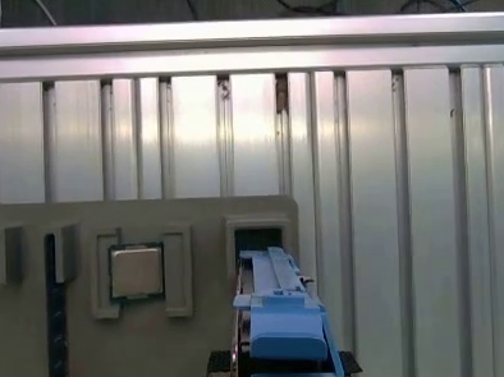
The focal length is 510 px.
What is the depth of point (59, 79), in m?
0.350
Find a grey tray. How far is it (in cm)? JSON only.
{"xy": [32, 367], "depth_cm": 33.4}
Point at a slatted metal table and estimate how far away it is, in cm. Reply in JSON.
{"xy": [479, 252], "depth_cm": 34.8}
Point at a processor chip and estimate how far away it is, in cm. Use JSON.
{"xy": [140, 274], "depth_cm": 32.8}
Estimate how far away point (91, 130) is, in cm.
34.8
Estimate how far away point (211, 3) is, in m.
1.196
